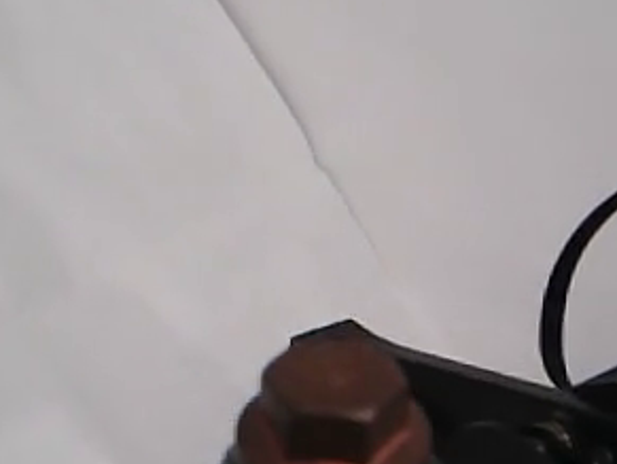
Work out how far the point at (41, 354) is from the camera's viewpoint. about 0.475 m
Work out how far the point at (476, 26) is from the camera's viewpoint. about 0.708 m
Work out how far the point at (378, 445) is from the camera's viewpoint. about 0.102 m
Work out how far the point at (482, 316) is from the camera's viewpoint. about 0.773 m
